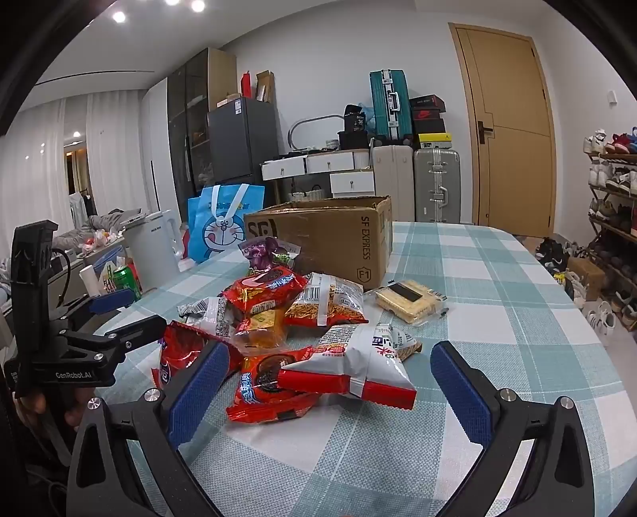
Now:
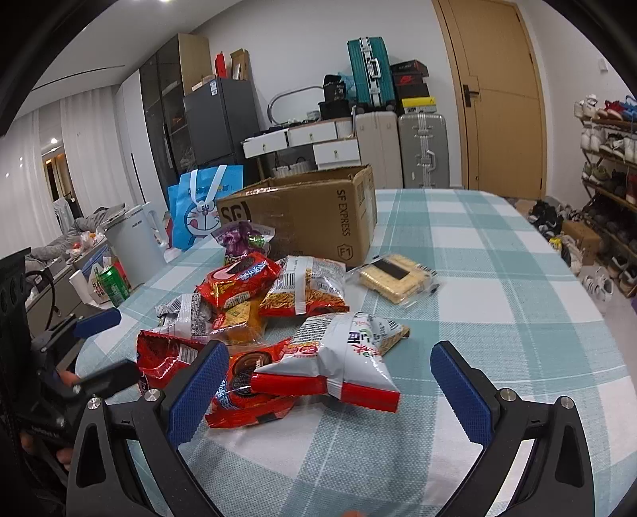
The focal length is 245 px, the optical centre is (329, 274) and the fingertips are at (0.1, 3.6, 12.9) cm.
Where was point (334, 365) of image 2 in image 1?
[359, 365]
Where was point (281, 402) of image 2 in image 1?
[304, 399]
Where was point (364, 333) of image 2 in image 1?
[386, 338]
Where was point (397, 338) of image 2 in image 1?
[411, 351]
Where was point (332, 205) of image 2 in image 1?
[356, 229]
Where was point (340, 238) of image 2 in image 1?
[360, 261]
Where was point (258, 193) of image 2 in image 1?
[287, 213]
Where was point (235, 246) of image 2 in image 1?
[260, 260]
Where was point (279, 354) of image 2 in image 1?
[303, 356]
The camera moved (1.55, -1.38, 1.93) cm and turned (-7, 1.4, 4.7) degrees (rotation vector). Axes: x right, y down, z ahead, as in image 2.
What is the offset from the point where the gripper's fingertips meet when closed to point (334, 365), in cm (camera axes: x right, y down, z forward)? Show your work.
In image 1: (359, 365)
Lens distortion: small
With the camera's turn undone = (359, 365) rotated by (7, -1.4, -4.7) degrees = (358, 330)
Disparity in y = 330 - 365 = -35 px
Pixels from centre = 330 - 274 = 56 px
Depth = (focal length * move down - pixels from centre * move ahead) / disparity = (245 * (-1.38) - 56 * 1.93) / (-35) = (-338.1 - 108.08) / (-35) = -446.18 / (-35) = 12.7 cm
Right of the camera ≈ 0.3 cm
Down from the camera ≈ 5.0 cm
From the fingertips = (right, down, depth) - fingertips = (0.3, 5.0, 12.7) - (0.1, 3.6, 12.9) = (0.2, 1.4, -0.2) cm
Between the fingers? maybe
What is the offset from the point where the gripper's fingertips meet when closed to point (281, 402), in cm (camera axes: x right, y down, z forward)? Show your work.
In image 1: (304, 399)
Lens distortion: large, but it mostly cancels out here
With the camera's turn undone = (304, 399) rotated by (7, -1.4, -4.7) degrees = (308, 365)
Disparity in y = 365 - 402 = -37 px
Pixels from centre = 365 - 274 = 91 px
Depth = (focal length * move down - pixels from centre * move ahead) / disparity = (245 * (-1.38) - 91 * 1.93) / (-37) = (-338.1 - 175.63) / (-37) = -513.73 / (-37) = 13.9 cm
Right of the camera ≈ -3.1 cm
Down from the camera ≈ 8.2 cm
From the fingertips = (right, down, depth) - fingertips = (-3.1, 8.2, 13.9) - (0.1, 3.6, 12.9) = (-3.2, 4.6, 1.0) cm
Between the fingers? no
